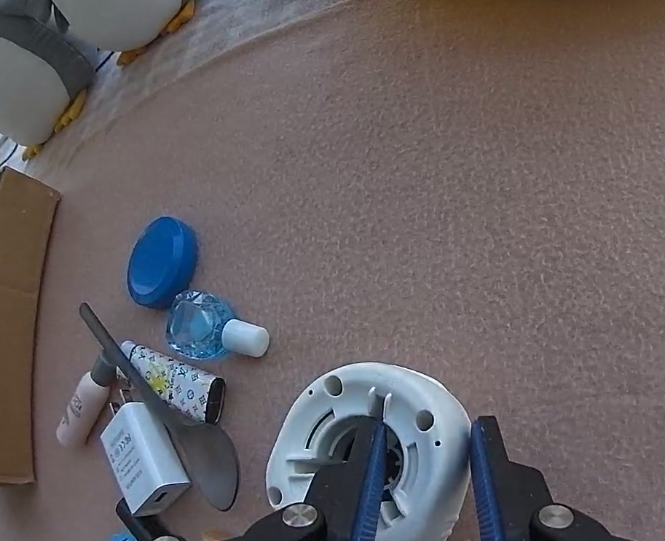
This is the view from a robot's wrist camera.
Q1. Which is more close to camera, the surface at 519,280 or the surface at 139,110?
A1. the surface at 519,280

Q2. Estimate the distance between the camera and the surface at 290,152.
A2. 226mm

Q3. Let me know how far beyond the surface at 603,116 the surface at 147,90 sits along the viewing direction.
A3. 192mm

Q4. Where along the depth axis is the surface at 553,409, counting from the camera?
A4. 132mm

